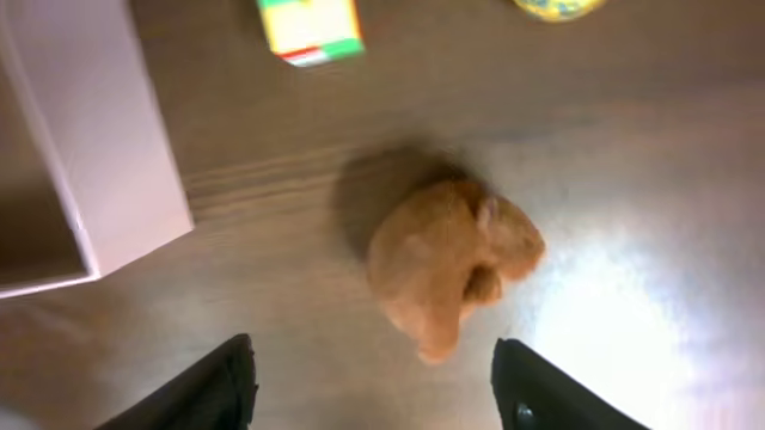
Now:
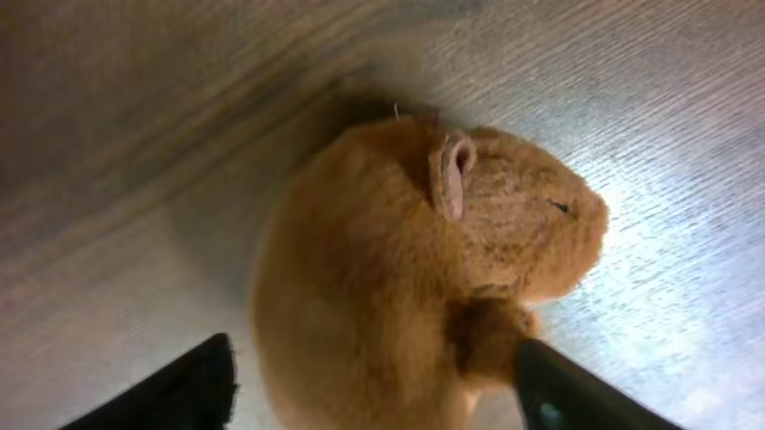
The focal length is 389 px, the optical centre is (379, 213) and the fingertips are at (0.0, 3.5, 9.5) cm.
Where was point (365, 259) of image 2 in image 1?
[440, 235]
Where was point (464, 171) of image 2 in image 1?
[491, 213]
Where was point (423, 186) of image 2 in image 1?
[473, 212]
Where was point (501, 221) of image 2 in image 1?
[499, 238]
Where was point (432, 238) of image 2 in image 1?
[471, 233]
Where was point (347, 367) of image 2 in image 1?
[426, 273]
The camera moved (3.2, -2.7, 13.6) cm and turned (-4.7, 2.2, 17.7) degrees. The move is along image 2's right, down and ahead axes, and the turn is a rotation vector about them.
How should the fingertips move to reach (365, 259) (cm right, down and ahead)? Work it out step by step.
In image 1: (440, 235)
Lens distortion: small
With the camera's turn undone = (440, 235) rotated by (4.7, -2.2, -17.7) degrees = (424, 186)
Parallax in y = 186 - 259 = -73 px
Pixels from centre = 186 - 213 = -27 px
Depth = (focal length × move down - pixels from centre × move ahead) / parallax = (389 × (-2.7) - (-27) × 13.6) / (-73) = (-1050.3 - (-367.2)) / (-73) = -683.1 / (-73) = 9.4 cm
Right of the camera = (x - centre x) × depth / focal length = (365 - 379) × 9.4 / 389 = -0.3 cm
Down from the camera = (y - centre y) × depth / focal length = (259 - 213) × 9.4 / 389 = 1.1 cm
Offset = (right, down, depth) - fingertips = (-0.3, 1.1, 9.4) - (0.0, 3.5, 9.5) = (-0.3, -2.4, -0.1) cm
Between the fingers? no
